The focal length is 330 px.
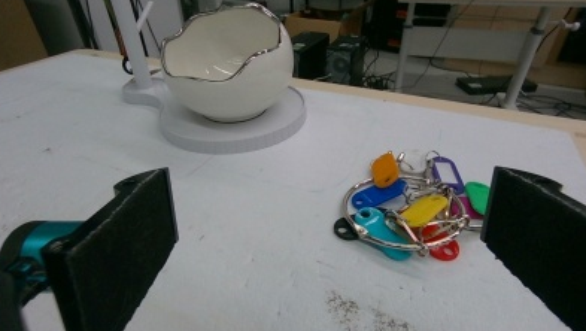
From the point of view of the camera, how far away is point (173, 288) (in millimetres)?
197

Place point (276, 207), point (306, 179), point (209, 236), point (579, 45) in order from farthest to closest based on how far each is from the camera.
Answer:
point (579, 45) > point (306, 179) > point (276, 207) > point (209, 236)

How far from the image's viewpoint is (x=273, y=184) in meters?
0.278

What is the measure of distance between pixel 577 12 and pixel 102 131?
8.264ft

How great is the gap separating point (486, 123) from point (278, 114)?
9.14 inches

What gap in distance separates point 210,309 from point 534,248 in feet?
0.539

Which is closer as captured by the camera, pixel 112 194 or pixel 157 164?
pixel 112 194

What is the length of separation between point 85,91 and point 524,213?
528 millimetres

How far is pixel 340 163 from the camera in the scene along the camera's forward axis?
0.987 ft

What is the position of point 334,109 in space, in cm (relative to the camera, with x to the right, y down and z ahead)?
(5.1, -6.8, 39.3)

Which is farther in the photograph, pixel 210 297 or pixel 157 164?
pixel 157 164

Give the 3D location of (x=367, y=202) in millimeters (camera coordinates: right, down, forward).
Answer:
(58, 28, 251)

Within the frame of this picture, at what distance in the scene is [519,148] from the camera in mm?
317

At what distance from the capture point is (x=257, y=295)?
0.632 ft

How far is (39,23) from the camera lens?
1980mm

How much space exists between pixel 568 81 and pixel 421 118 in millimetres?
2345

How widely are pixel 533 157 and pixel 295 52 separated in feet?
4.630

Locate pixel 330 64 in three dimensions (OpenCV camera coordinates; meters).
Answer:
(0.199, -0.537, 1.728)

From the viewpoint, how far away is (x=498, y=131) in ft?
1.121

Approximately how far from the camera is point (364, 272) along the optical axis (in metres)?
0.205

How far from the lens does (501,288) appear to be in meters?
0.193

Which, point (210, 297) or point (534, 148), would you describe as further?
point (534, 148)

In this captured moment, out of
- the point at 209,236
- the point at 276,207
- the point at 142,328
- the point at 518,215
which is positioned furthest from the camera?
the point at 276,207
